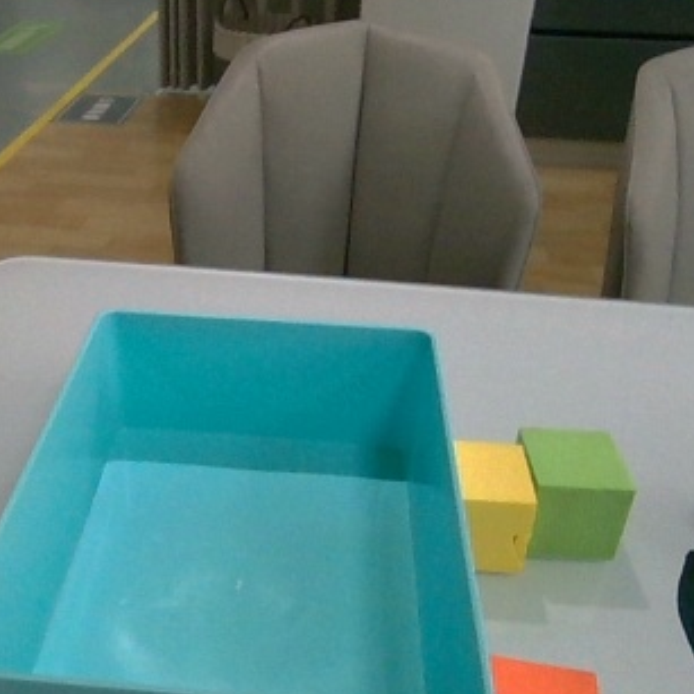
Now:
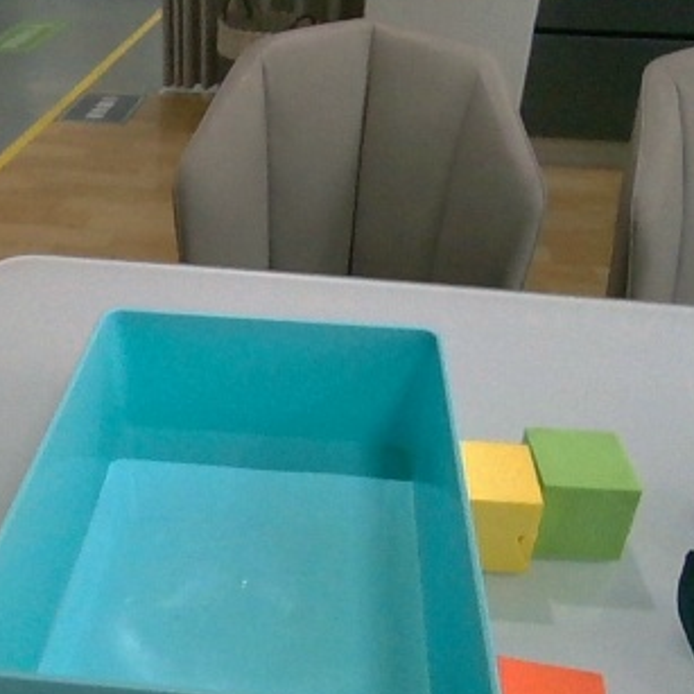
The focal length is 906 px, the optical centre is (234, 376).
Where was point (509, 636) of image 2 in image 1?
[503, 635]
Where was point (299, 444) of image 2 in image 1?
[294, 444]
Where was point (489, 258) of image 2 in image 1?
[484, 259]
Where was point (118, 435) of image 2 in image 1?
[113, 436]
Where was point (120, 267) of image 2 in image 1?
[116, 269]
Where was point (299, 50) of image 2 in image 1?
[294, 52]
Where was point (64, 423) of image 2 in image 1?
[59, 424]
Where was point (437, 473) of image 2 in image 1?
[431, 473]
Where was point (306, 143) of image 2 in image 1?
[301, 144]
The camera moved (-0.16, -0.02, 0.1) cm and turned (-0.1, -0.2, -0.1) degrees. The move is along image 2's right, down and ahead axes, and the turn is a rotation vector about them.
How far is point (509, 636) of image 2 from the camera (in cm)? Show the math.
Same point in image 1: (503, 635)
Lens distortion: small
Without the rotation = (503, 635) rotated by (0.1, 0.2, 0.1) degrees = (506, 634)
Disparity in x = 506 - 509 = -3 px, too small to triangulate
Estimated depth ≈ 53.6 cm
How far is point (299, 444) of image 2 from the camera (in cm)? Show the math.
Same point in image 1: (294, 444)
Lens distortion: small
Without the rotation = (294, 444) rotated by (0.1, 0.2, 0.1) degrees = (297, 443)
Disparity in x = 297 - 299 = -2 px, too small to triangulate
Estimated depth ≈ 68.0 cm
